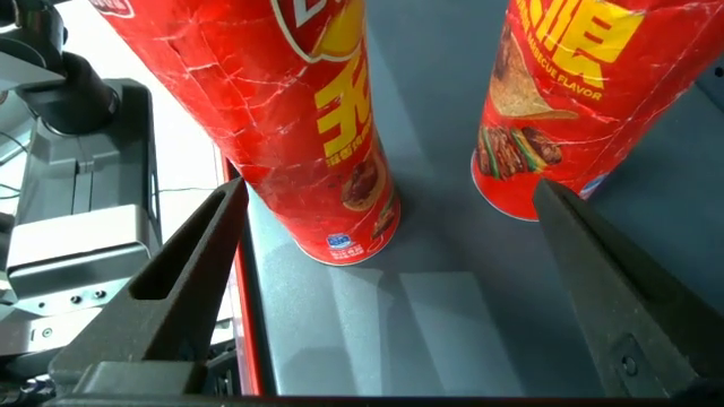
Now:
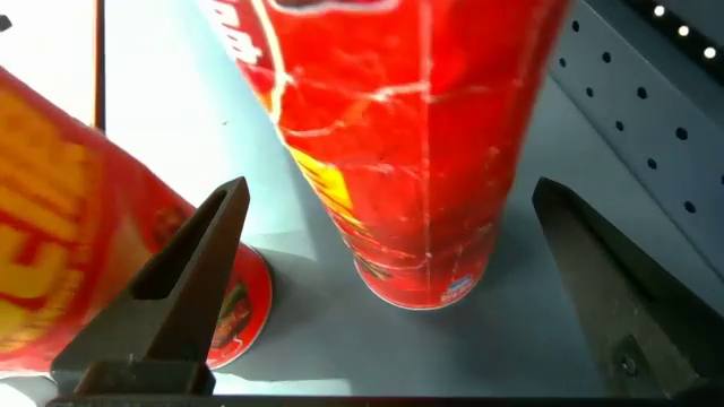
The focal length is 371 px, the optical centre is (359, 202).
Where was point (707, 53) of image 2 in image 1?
out of view
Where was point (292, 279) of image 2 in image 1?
[417, 197]
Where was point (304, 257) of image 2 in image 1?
[427, 179]
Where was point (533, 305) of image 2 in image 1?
[637, 221]
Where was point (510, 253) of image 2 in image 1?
[614, 179]
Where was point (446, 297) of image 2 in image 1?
hidden
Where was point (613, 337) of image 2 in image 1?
on the gripper
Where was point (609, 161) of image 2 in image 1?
[703, 104]
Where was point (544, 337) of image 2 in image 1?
[648, 246]
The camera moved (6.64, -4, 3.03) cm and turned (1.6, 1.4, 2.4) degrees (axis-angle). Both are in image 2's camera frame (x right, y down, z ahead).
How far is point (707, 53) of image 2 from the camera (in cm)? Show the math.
Same point in image 1: out of view, so can't triangulate
Depth ≈ 15.4 cm
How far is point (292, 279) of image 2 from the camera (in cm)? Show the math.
Same point in image 1: (417, 197)
Lens distortion: small
Without the rotation = (417, 197) rotated by (-1.6, -1.4, -2.4) degrees = (408, 205)
Shift in x = 408 - 292 = 116 px
Pixels from centre = 408 - 359 = 49 px
Depth = (focal length * move right - pixels from centre * move ahead) / shift = (371 * 6.64 - 49 * 3.03) / 116 = (2463.44 - 148.47) / 116 = 2314.97 / 116 = 20.0 cm
